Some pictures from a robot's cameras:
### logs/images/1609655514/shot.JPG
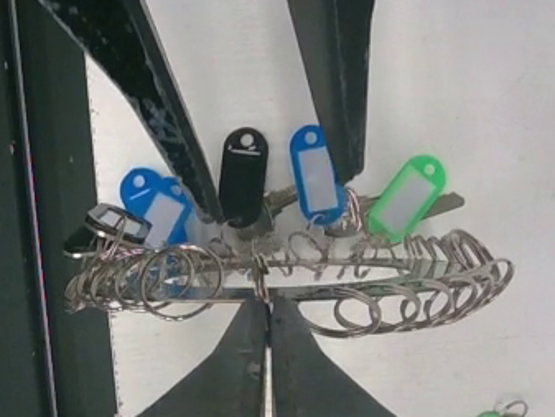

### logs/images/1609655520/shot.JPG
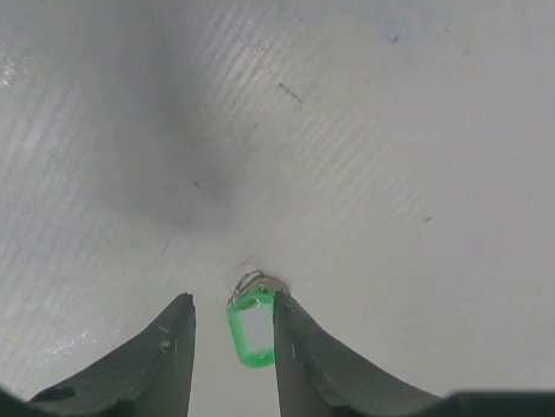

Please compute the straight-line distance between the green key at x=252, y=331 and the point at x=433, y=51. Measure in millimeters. 134
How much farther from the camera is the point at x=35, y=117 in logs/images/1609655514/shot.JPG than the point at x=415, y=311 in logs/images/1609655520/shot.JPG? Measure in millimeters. 82
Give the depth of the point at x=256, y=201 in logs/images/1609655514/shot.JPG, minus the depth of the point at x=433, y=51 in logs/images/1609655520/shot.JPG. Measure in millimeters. 144
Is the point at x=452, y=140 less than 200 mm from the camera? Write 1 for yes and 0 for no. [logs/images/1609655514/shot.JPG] 0
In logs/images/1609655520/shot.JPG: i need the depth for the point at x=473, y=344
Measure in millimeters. 264
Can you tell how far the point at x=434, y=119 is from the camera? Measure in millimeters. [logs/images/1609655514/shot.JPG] 317
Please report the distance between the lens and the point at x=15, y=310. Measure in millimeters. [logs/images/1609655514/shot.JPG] 317
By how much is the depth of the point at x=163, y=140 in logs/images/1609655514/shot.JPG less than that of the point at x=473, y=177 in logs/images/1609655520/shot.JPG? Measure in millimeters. 70
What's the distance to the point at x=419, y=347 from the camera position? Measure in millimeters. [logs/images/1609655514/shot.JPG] 321
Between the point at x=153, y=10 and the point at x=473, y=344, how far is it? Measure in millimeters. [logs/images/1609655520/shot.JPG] 235
